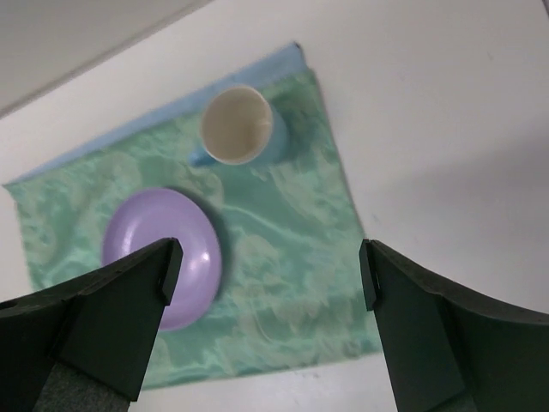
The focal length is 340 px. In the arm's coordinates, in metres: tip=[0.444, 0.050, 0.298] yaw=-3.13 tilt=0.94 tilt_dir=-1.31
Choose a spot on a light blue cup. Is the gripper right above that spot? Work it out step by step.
Light blue cup: pixel (243, 130)
Where the gripper would land: (351, 225)
Error right in the image ~ -0.125 m
Error up in the image ~ 0.115 m
Image right, in the arm's axes = (cos(yaw), sin(yaw)) = (cos(-3.13), sin(-3.13)) = (-1.000, -0.012)
Image up, in the arm's axes = (-sin(yaw), cos(yaw)) = (0.012, -1.000)
Move = error right * image right + error up * image up = -0.125 * (-1.000, -0.012) + 0.115 * (0.012, -1.000) = (0.126, -0.114) m
Goal = tip + move = (0.444, 0.050) + (0.126, -0.114) = (0.570, -0.064) m
Distance to move = sqrt(0.126**2 + (-0.114)**2) = 0.170 m
Lined up (within 0.02 m)? 0.170 >= 0.02, so no
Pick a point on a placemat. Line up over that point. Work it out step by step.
Placemat: pixel (288, 309)
Where the gripper would land: (351, 225)
Error right in the image ~ -0.078 m
Error up in the image ~ -0.107 m
Image right, in the arm's axes = (cos(yaw), sin(yaw)) = (cos(-3.13), sin(-3.13)) = (-1.000, -0.012)
Image up, in the arm's axes = (-sin(yaw), cos(yaw)) = (0.012, -1.000)
Move = error right * image right + error up * image up = -0.078 * (-1.000, -0.012) + (-0.107) * (0.012, -1.000) = (0.077, 0.108) m
Goal = tip + move = (0.444, 0.050) + (0.077, 0.108) = (0.521, 0.158) m
Distance to move = sqrt(0.077**2 + 0.108**2) = 0.133 m
Lined up before moving (within 0.02 m)? 0.133 >= 0.02, so no
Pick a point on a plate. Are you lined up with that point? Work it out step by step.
Plate: pixel (155, 214)
Where the gripper would land: (351, 225)
Error right in the image ~ -0.279 m
Error up in the image ~ 0.013 m
Image right, in the arm's axes = (cos(yaw), sin(yaw)) = (cos(-3.13), sin(-3.13)) = (-1.000, -0.012)
Image up, in the arm's axes = (-sin(yaw), cos(yaw)) = (0.012, -1.000)
Move = error right * image right + error up * image up = -0.279 * (-1.000, -0.012) + 0.013 * (0.012, -1.000) = (0.279, -0.010) m
Goal = tip + move = (0.444, 0.050) + (0.279, -0.010) = (0.723, 0.040) m
Distance to move = sqrt(0.279**2 + (-0.010)**2) = 0.279 m
Lined up (within 0.02 m)? 0.279 >= 0.02, so no
